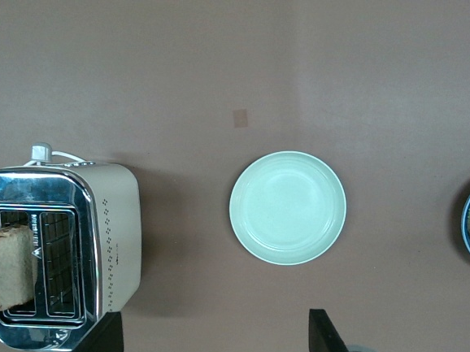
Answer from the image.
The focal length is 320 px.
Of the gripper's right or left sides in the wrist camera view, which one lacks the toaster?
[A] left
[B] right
B
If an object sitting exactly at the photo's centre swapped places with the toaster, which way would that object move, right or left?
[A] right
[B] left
B
